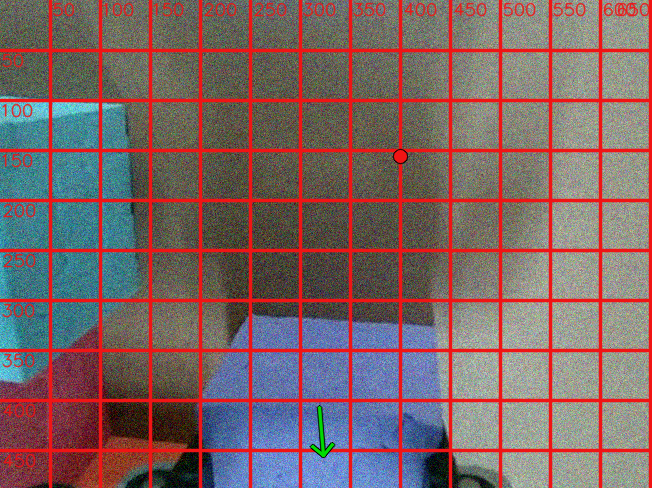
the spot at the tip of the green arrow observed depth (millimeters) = 128
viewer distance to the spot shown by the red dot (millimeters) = 160
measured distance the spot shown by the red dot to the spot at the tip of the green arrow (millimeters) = 86
